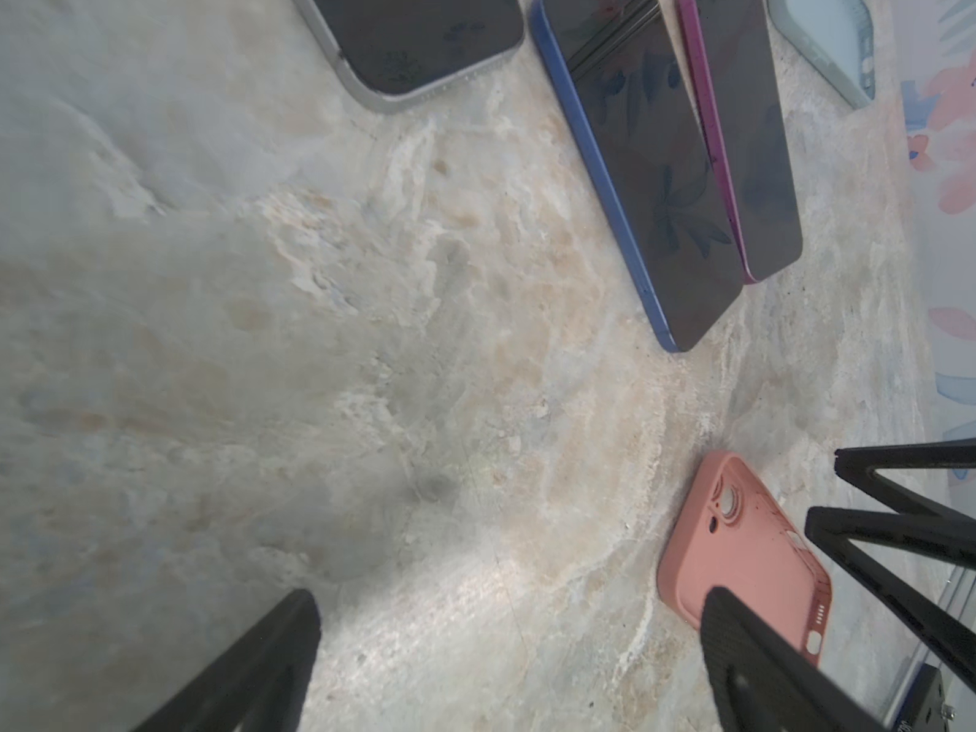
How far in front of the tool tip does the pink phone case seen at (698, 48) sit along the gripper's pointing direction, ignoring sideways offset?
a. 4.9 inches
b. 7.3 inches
b.
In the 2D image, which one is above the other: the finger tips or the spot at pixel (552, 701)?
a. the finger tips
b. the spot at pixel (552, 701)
a.
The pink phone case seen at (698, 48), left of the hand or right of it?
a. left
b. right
b.
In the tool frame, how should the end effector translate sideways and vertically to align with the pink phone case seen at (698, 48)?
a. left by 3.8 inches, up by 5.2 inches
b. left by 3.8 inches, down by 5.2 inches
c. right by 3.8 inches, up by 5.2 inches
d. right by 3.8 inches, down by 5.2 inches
c.
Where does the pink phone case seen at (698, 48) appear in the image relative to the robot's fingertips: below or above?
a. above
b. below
a.
